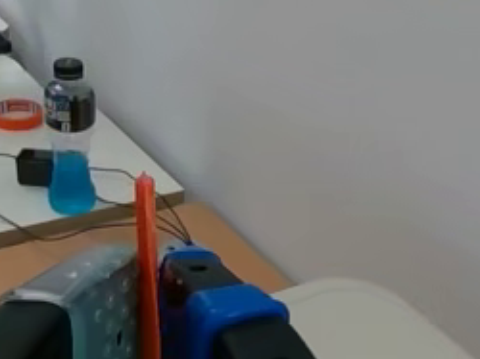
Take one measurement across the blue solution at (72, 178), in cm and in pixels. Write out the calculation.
Actual span ≈ 8.9 cm
Edges: (72, 152), (72, 214)
Span in the image = 214 - 152 = 62 px
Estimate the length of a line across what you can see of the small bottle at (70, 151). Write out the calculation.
Actual span ≈ 22.3 cm
Edges: (70, 58), (70, 214)
Span in the image = 214 - 58 = 156 px
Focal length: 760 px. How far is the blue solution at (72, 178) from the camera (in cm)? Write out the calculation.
Distance = focal length × actual span / span in the image = 760 × 8.9 / 62 = 109.1 cm
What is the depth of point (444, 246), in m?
0.783
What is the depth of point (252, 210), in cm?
106.1
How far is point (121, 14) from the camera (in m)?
1.241
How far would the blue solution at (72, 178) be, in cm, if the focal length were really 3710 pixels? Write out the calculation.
Distance = focal length × actual span / span in the image = 3710 × 8.9 / 62 = 532.6 cm
